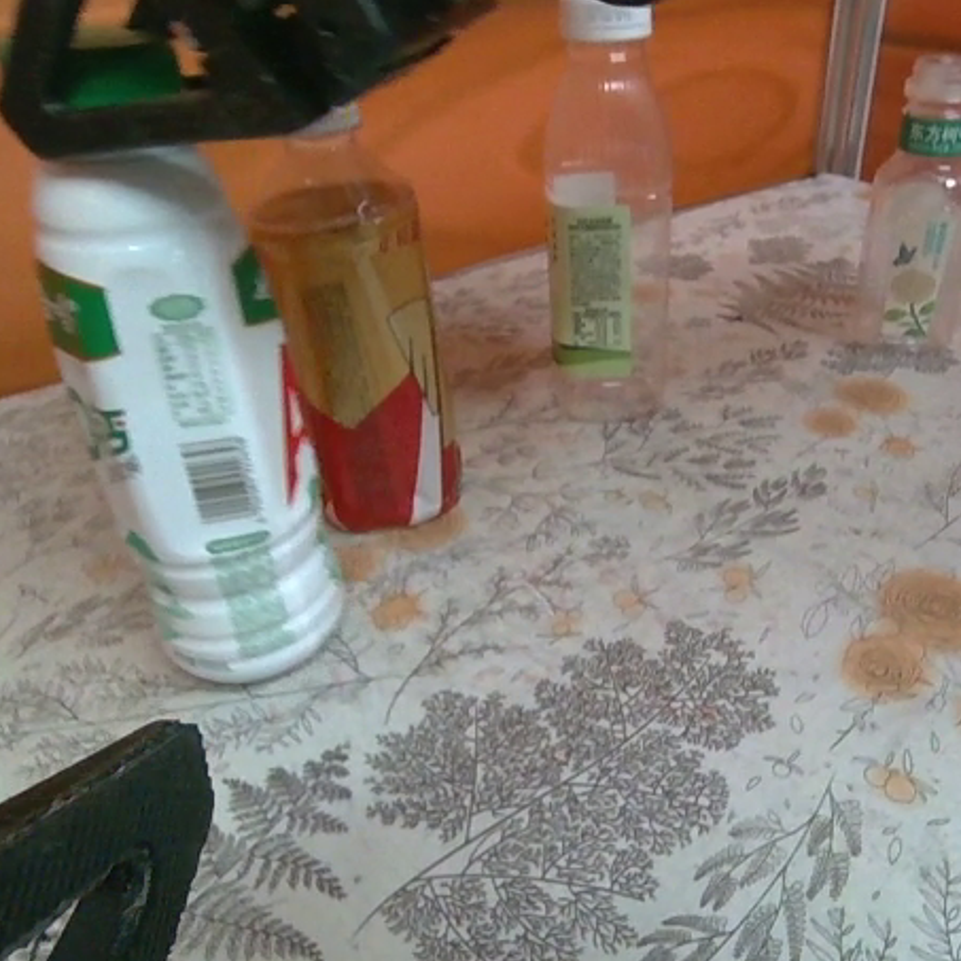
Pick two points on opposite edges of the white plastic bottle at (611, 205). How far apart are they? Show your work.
Actual size ≈ 5.9 cm
Edges: (548, 205), (671, 205)
Apparent size = 671 − 548 = 123 px
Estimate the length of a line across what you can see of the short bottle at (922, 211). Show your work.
Actual size ≈ 15.4 cm
Edges: (902, 340), (948, 55)
Apparent size = √((948 − 902)² + (340 − 55)²) = 289 px
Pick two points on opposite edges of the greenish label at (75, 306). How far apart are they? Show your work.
Actual size ≈ 2.2 cm
Edges: (68, 276), (89, 358)
Apparent size = √((89 − 68)² + (358 − 276)²) = 85 px
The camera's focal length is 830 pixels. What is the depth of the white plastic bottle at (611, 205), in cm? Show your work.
Depth = focal length × actual size / apparent size = 830 × 5.9 / 123 = 39.8 cm
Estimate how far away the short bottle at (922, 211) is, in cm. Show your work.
Depth = focal length × actual size / apparent size = 830 × 15.4 / 289 = 44.2 cm
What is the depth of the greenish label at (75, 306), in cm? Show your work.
Depth = focal length × actual size / apparent size = 830 × 2.2 / 85 = 21.5 cm
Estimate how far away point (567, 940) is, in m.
0.222
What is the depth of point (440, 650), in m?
0.312
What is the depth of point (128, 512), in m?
0.249
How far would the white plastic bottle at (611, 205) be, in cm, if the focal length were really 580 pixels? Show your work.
Depth = focal length × actual size / apparent size = 580 × 5.9 / 123 = 27.8 cm
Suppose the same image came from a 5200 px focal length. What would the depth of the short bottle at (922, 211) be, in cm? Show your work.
Depth = focal length × actual size / apparent size = 5200 × 15.4 / 289 = 277.1 cm
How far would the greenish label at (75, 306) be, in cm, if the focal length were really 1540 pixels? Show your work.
Depth = focal length × actual size / apparent size = 1540 × 2.2 / 85 = 39.9 cm
